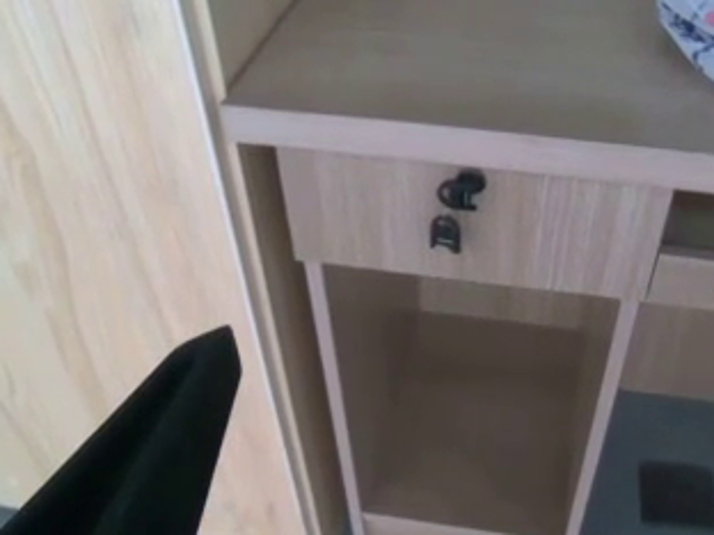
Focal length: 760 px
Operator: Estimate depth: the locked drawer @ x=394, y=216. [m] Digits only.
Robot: 0.578
